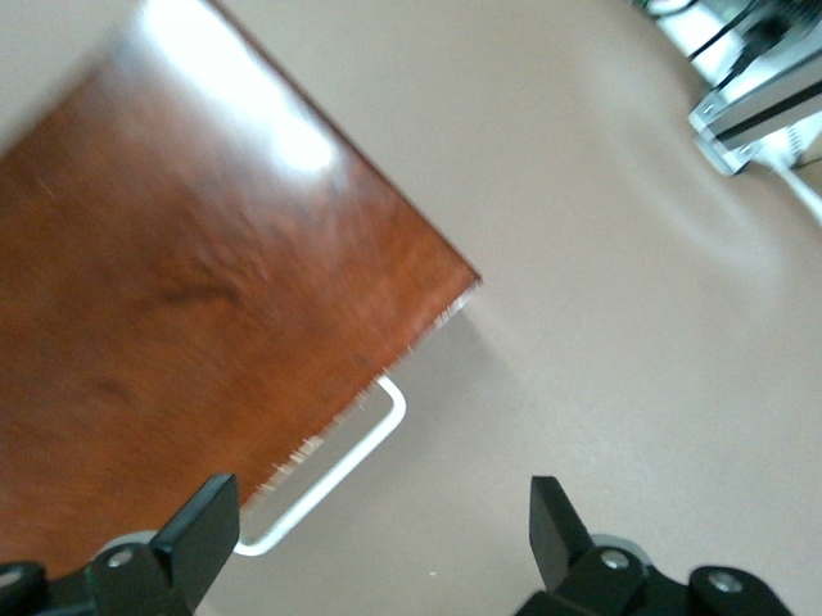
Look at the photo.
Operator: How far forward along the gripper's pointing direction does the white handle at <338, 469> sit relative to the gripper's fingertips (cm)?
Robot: 33.4 centimetres.
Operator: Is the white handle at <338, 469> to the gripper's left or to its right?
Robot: Left.
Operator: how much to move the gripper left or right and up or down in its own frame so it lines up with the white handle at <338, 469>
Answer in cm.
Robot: Left 6.9 centimetres, down 12.7 centimetres.
